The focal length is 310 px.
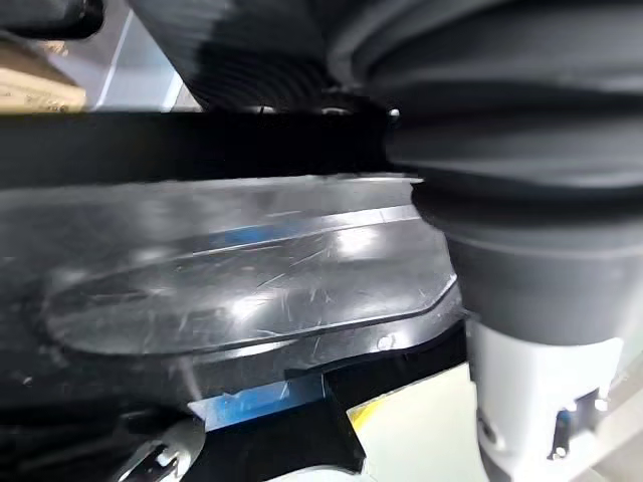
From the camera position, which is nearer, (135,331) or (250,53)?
(250,53)

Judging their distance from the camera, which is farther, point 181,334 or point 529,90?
point 181,334

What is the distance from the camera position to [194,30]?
68mm

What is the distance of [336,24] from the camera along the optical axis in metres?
0.054

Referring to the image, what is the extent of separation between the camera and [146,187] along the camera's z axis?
6.3 cm

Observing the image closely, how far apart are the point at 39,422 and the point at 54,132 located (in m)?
0.102

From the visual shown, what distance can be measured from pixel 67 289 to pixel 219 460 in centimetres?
8.5

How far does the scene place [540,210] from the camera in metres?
0.050

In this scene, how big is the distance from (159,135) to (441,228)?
0.197 ft

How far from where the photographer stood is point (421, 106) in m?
0.056

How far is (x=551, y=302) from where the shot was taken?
54mm

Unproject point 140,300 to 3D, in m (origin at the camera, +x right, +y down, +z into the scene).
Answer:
(-0.059, 0.013, 0.097)

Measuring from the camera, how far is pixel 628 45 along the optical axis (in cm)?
3.7

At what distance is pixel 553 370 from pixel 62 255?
0.116 meters

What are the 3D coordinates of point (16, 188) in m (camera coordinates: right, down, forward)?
(-0.056, -0.013, 0.056)

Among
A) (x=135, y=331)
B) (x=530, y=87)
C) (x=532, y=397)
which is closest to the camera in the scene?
(x=530, y=87)

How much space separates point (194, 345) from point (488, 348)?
94 millimetres

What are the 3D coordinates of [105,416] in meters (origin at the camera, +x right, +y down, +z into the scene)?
(-0.080, 0.056, 0.112)

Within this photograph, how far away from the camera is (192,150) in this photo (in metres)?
0.063

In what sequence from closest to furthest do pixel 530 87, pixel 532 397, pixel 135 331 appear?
pixel 530 87 < pixel 532 397 < pixel 135 331

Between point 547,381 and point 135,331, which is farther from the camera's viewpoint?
point 135,331

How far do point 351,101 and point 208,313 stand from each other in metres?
0.080

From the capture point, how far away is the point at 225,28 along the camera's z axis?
0.218 ft
